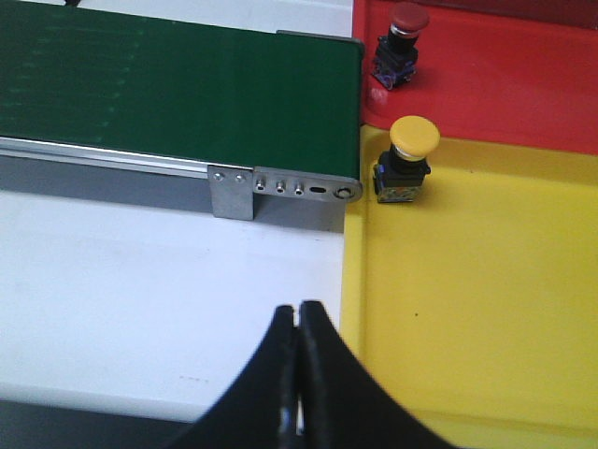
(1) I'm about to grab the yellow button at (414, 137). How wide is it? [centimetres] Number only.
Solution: 3.6
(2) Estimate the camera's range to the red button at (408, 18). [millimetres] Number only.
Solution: 424
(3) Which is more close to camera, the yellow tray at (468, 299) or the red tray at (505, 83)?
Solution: yellow tray
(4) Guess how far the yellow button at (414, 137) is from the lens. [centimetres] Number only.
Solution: 34.5
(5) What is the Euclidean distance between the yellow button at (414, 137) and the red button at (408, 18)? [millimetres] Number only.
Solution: 146
